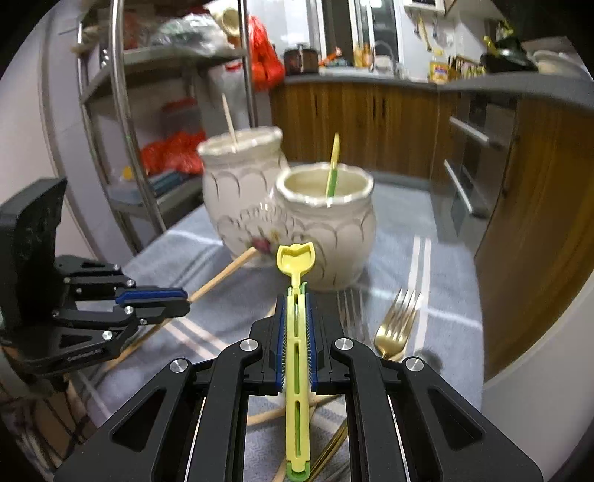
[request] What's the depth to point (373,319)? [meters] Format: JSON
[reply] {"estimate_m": 0.19}
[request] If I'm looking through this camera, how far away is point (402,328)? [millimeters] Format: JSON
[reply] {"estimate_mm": 172}
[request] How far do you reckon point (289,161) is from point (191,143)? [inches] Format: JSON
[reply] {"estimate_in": 46}
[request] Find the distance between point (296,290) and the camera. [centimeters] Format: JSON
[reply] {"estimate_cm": 13}
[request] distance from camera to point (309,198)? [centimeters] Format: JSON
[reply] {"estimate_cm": 16}
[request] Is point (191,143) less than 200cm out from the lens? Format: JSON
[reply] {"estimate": true}
